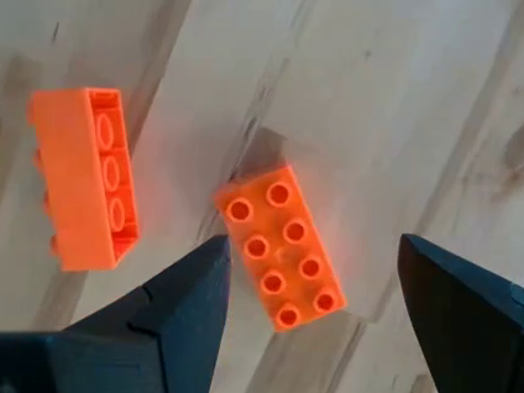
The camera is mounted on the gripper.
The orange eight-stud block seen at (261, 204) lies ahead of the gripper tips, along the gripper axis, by 4.4 cm.
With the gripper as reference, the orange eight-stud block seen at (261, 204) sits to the left.
